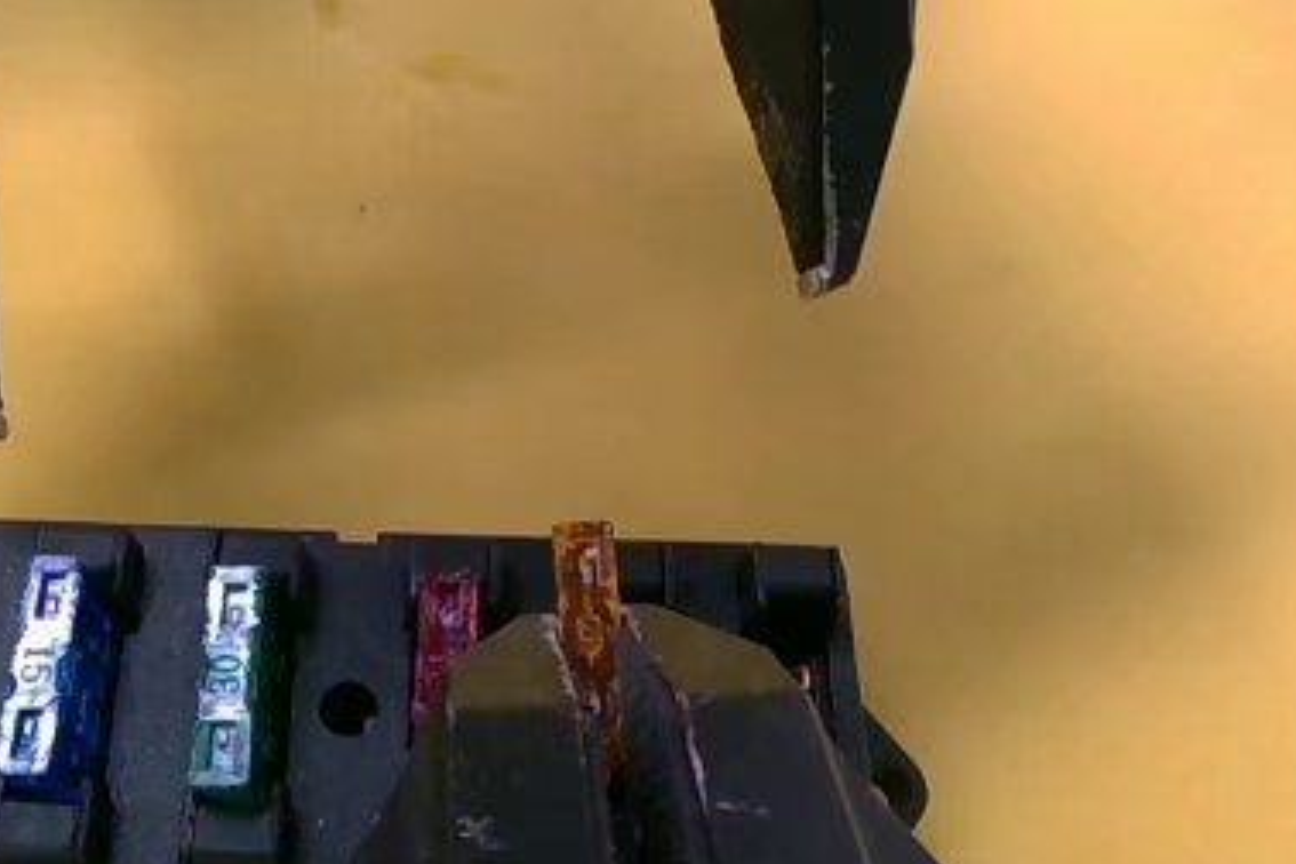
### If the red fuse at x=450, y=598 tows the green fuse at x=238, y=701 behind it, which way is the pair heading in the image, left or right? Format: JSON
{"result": "right"}

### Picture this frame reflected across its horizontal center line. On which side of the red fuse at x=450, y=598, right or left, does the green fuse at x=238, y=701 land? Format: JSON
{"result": "left"}

